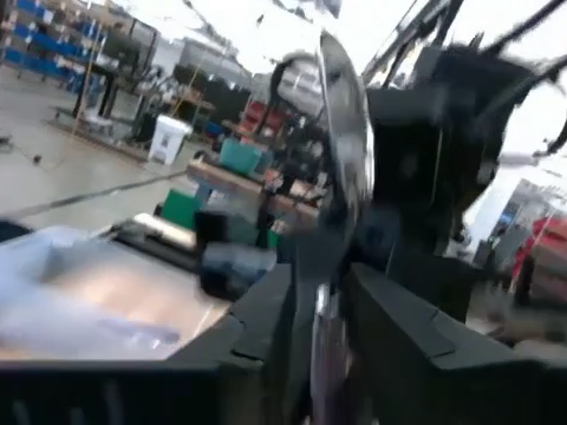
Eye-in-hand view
### Please report the distance between the lens and the point at (167, 53). Give it in m.
4.84

### Please report the distance between the lens and the point at (230, 165). Give it in m.
1.75

### Please report the distance between the lens and the point at (424, 185). Give it in m.
0.18

### Please report the distance between the lens and the point at (535, 340). Give it in m.
0.15

